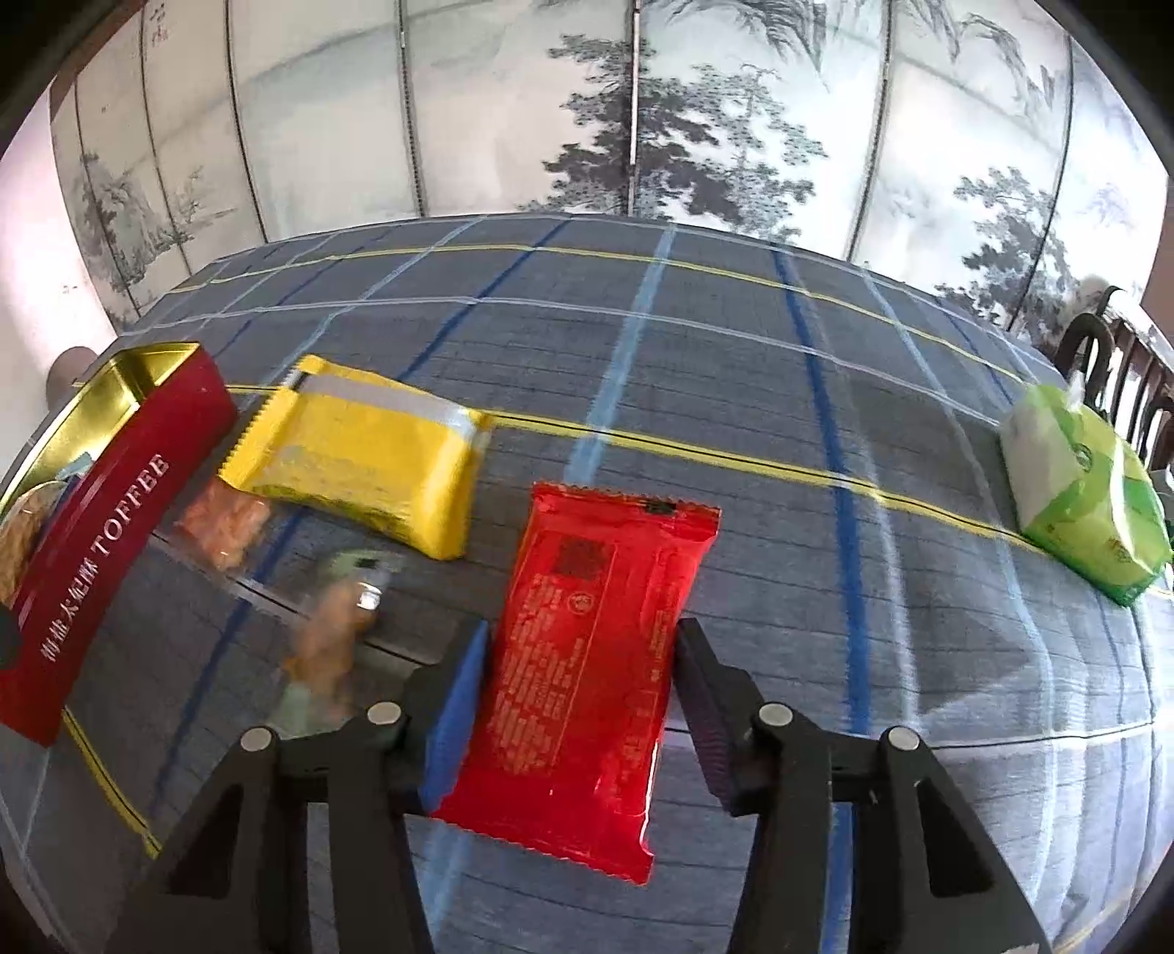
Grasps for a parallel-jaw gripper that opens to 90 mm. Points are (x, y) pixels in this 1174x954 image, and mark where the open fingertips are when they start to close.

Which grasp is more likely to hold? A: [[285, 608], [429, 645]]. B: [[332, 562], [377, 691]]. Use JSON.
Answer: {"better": "A", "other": "slips"}

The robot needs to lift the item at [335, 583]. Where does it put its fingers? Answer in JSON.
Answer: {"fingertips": [[292, 600], [406, 633]]}

